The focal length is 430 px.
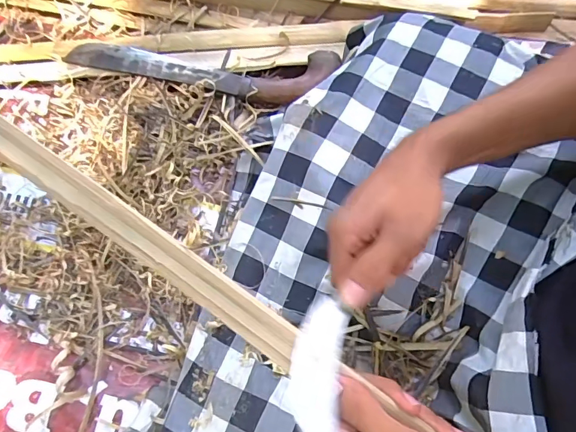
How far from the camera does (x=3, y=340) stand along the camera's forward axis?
19.24 inches

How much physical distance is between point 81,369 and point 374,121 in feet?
1.389

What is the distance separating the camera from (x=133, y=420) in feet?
1.439

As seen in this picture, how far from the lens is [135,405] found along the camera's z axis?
45.7 cm

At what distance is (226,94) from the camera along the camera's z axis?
58.6cm

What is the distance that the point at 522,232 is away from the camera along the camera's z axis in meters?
0.409

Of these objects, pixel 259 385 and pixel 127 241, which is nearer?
pixel 127 241

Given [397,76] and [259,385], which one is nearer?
[259,385]

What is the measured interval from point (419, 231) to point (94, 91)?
1.684 feet

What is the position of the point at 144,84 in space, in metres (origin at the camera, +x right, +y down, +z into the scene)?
(-0.199, -0.183, 0.594)

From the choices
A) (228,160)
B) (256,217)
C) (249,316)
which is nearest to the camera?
(249,316)

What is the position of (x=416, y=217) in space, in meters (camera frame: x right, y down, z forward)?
(0.089, 0.001, 0.298)

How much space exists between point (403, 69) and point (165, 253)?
1.066 ft

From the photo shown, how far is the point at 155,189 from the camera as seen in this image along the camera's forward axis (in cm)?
54.4

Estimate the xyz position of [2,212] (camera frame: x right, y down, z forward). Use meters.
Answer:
(-0.367, -0.005, 0.550)

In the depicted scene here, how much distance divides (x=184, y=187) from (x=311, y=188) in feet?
0.621

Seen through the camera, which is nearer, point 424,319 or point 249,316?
point 249,316

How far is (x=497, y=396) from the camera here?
1.050 ft

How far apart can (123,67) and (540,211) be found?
55.0 cm

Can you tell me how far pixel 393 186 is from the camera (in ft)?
1.007

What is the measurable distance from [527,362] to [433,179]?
0.499 ft

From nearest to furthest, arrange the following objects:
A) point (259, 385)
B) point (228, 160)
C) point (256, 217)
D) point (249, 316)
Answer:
point (249, 316) → point (259, 385) → point (256, 217) → point (228, 160)

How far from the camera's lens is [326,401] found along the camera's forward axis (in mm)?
270
